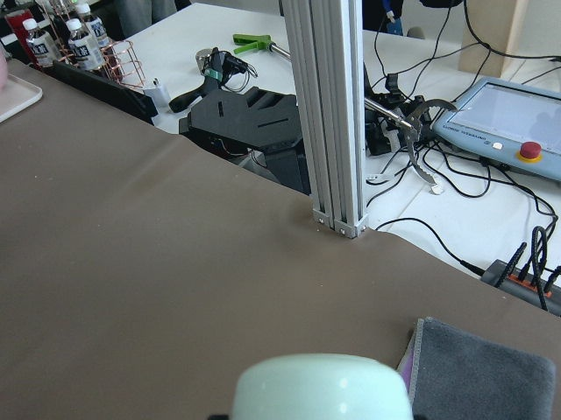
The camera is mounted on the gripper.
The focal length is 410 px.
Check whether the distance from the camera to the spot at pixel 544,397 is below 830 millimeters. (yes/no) yes
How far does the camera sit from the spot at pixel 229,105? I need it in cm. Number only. 75.3
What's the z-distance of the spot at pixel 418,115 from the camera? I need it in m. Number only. 0.698
